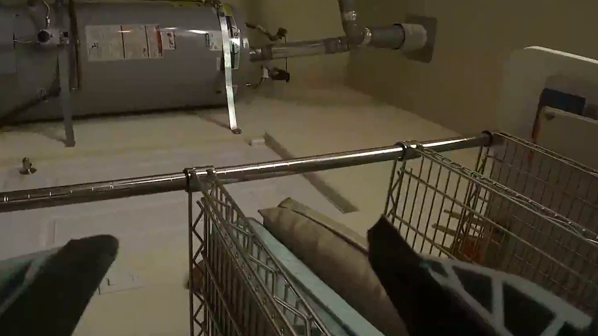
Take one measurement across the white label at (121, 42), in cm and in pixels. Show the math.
Real size ≈ 38.9 cm
Endpoints: (85, 43), (163, 41)
Size in pixels = sqrt((163 - 85)^2 + (43 - 41)^2) = 78 px
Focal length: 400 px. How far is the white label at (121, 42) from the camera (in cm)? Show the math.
Distance = focal length * real size / size in pixels = 400 * 38.9 / 78 = 199.5 cm
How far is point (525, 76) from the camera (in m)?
0.762
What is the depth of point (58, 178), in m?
1.604
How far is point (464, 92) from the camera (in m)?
2.213
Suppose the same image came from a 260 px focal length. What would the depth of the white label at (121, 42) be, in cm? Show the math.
Distance = focal length * real size / size in pixels = 260 * 38.9 / 78 = 129.7 cm
